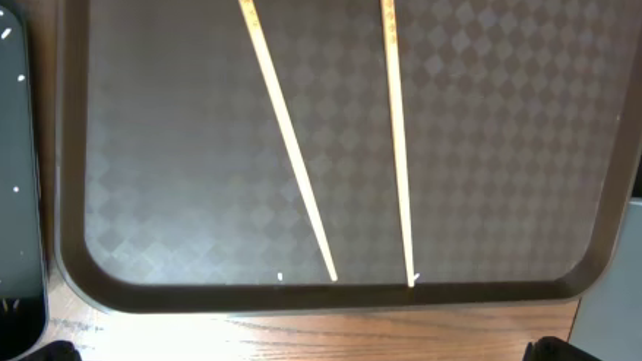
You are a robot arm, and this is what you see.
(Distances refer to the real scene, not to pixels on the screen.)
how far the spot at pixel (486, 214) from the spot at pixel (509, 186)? 0.028 m
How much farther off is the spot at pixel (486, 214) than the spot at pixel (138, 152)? 0.092 m
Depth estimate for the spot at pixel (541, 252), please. 0.384 m
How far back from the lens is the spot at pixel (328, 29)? 0.291 m
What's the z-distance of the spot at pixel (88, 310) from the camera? 0.273 m
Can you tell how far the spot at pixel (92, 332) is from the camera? 0.276 m
